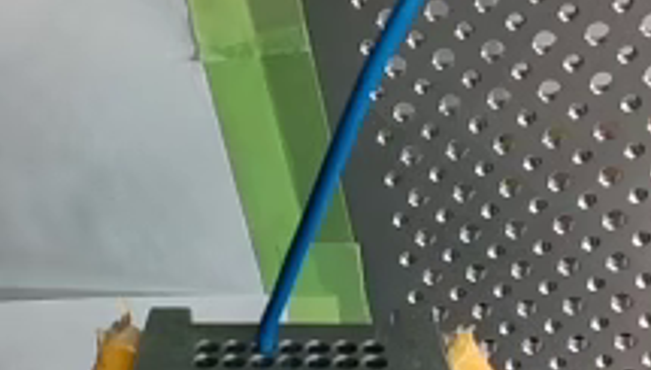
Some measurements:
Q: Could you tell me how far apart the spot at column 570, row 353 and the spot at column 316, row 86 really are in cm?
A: approximately 17.0 cm
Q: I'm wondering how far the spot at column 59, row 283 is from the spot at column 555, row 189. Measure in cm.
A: approximately 25.8 cm
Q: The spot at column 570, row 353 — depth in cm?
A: approximately 42.5 cm
